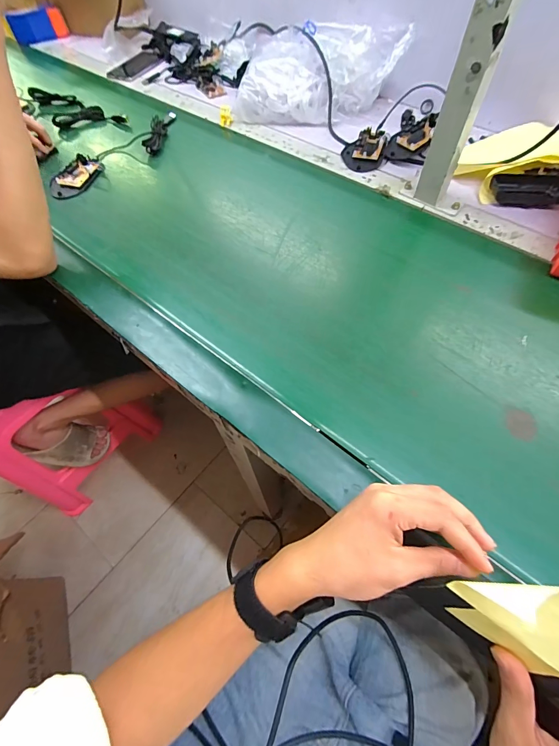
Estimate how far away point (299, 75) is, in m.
0.61
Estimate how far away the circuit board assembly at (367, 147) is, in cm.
60.6
